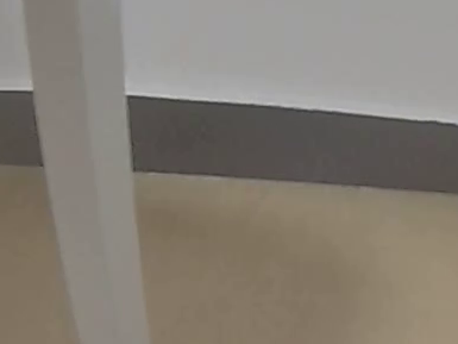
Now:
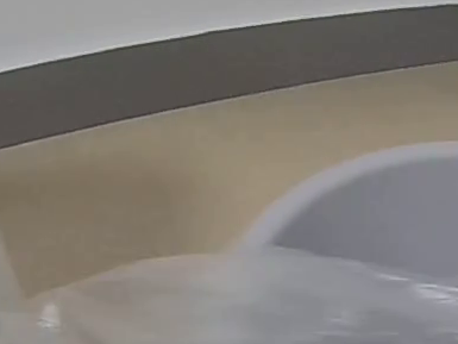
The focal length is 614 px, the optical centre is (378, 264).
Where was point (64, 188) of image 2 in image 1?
[235, 238]
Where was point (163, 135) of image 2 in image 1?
[352, 212]
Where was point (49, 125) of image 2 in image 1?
[240, 166]
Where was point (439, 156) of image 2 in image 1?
out of view
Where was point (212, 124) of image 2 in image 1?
[405, 215]
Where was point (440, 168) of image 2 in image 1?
out of view
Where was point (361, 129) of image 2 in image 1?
out of view
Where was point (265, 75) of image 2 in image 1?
out of view
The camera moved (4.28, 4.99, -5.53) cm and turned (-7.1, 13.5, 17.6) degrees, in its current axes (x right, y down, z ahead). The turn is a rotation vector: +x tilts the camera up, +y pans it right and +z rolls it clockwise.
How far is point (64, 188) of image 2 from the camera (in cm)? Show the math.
In image 1: (235, 238)
Lens distortion: too large to triangulate
Depth ≈ 61.1 cm
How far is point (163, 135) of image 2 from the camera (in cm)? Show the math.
In image 1: (352, 212)
Lens distortion: too large to triangulate
Depth ≈ 69.5 cm
